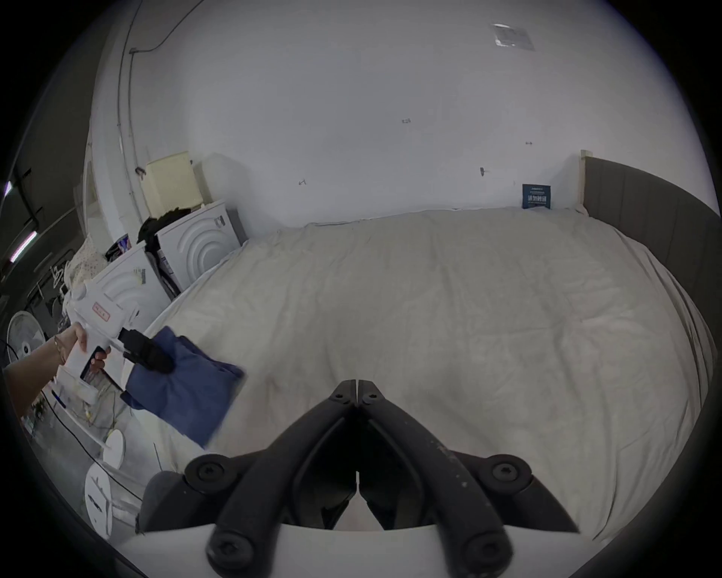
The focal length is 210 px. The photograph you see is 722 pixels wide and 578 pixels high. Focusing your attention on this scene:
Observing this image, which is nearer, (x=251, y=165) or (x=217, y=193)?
(x=251, y=165)

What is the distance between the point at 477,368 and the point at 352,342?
8.15 inches

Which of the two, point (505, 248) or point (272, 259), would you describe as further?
point (272, 259)

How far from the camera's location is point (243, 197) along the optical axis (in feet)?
4.198

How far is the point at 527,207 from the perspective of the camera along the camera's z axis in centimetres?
83.8

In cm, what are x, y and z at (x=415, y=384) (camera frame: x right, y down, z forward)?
(7.5, 13.1, 27.2)

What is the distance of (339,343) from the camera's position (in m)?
0.365

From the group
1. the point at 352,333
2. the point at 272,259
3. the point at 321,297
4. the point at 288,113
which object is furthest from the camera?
the point at 288,113

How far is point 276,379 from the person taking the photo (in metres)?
0.323

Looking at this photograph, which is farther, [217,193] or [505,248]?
[217,193]

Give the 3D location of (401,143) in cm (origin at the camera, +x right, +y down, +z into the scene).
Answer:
(19.7, -70.9, 87.4)

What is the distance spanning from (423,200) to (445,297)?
0.782 meters

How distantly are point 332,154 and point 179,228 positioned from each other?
966 millimetres

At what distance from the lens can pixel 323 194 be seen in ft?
3.726

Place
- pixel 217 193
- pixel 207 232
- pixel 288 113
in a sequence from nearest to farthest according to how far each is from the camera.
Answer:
1. pixel 288 113
2. pixel 207 232
3. pixel 217 193

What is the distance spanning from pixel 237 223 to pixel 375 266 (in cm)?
139.3

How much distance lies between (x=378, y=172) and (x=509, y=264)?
2.683 ft

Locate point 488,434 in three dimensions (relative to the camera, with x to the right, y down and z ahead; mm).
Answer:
(151, 171, 185)

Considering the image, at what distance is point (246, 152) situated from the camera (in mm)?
1075

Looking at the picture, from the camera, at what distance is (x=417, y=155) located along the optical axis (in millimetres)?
885

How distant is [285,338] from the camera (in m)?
0.403

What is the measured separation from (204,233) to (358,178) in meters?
1.001

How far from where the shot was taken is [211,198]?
1355mm
